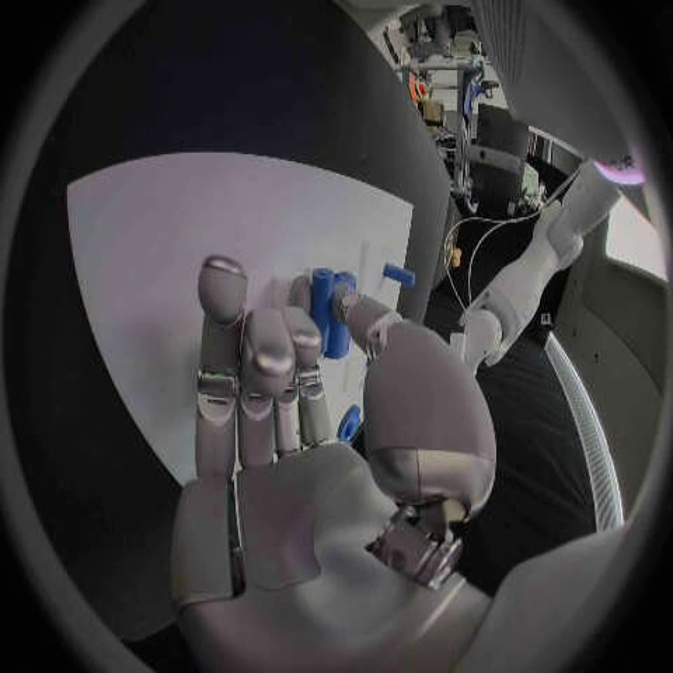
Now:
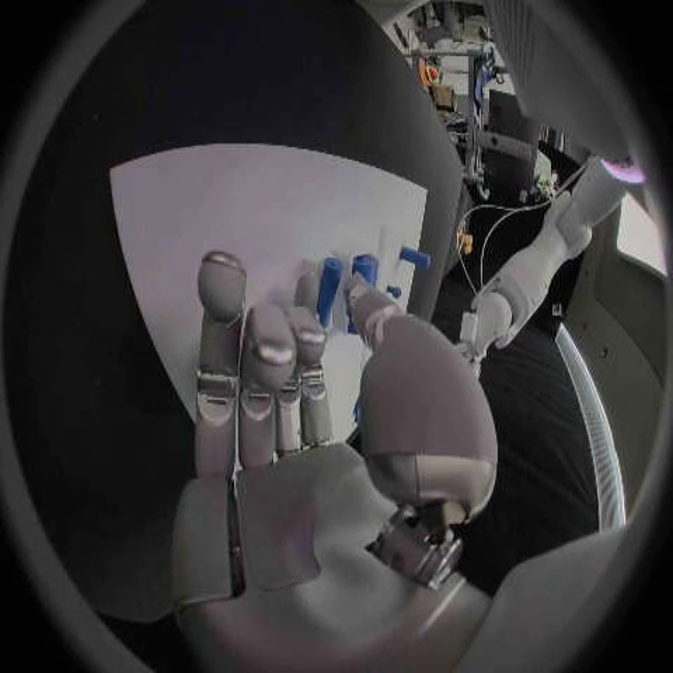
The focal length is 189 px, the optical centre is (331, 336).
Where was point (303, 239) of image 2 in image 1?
[275, 257]
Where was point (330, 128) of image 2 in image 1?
[307, 138]
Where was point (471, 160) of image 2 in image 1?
[459, 174]
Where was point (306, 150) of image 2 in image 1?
[279, 162]
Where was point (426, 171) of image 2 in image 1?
[413, 186]
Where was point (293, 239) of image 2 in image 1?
[264, 258]
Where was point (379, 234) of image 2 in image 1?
[361, 251]
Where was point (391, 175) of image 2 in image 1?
[375, 189]
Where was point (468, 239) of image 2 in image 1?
[457, 252]
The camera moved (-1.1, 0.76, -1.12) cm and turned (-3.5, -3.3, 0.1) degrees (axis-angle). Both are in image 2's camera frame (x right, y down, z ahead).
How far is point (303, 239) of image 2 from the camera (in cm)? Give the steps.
Match in image 1: (275, 257)
Lens distortion: too large to triangulate
Estimated depth ≈ 13.6 cm
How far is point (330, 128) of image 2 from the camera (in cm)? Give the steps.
Match in image 1: (307, 138)
Lens distortion: too large to triangulate
Estimated depth ≈ 11.4 cm
